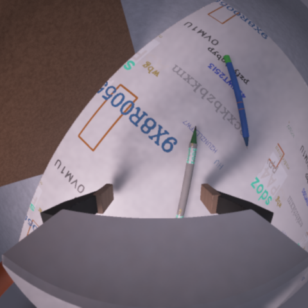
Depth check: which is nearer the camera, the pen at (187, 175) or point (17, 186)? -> the pen at (187, 175)
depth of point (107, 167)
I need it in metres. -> 0.167 metres
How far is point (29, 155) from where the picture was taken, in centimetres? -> 53.5 centimetres
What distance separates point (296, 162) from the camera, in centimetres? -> 15.7 centimetres
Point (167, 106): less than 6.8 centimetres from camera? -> no
